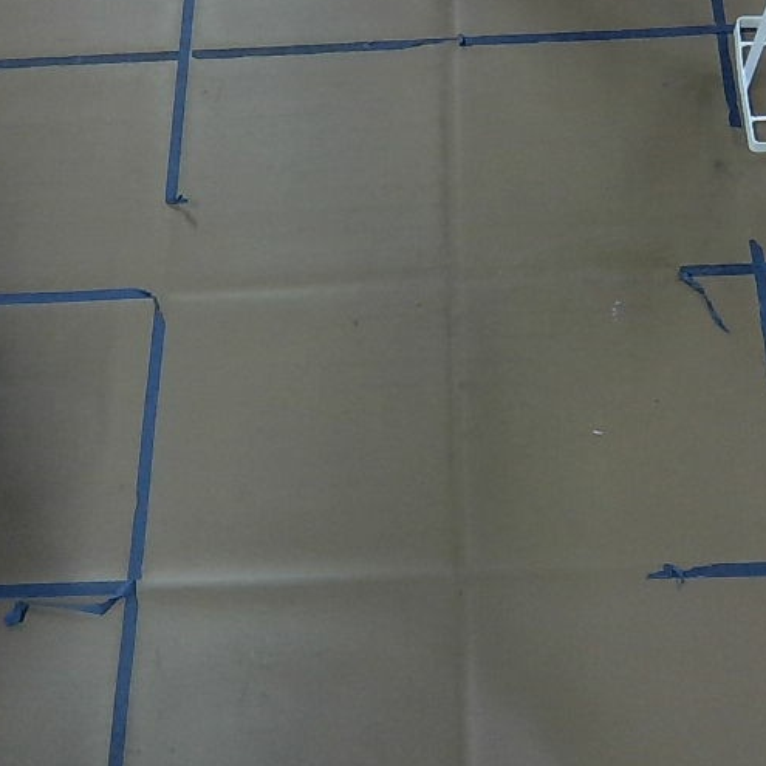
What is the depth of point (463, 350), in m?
0.861
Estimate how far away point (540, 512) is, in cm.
80.2
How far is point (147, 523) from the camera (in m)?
0.815
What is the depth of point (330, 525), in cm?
80.5
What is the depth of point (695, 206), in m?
0.901
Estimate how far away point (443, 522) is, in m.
0.804
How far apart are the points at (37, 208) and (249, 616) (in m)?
0.404
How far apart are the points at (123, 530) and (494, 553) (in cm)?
27.9
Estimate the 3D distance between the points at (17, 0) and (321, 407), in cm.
52.0
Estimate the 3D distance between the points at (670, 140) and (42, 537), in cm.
60.5
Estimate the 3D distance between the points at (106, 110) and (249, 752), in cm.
55.9
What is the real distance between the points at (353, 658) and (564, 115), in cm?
48.2
